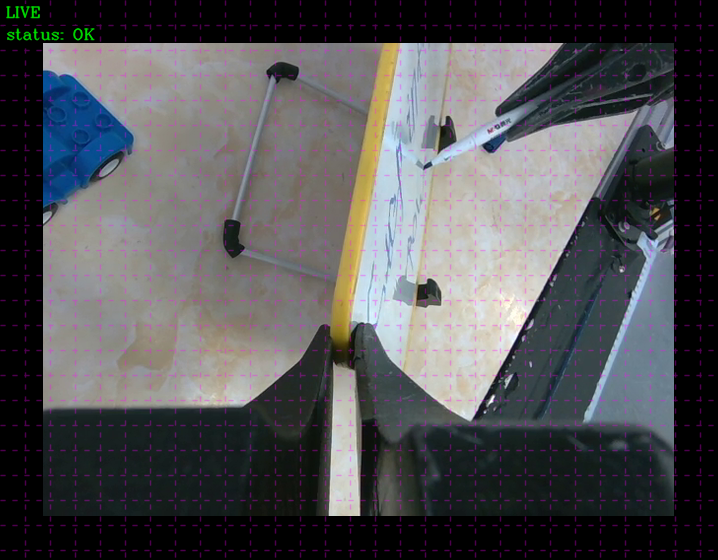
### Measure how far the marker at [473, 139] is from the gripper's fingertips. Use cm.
18.1 cm

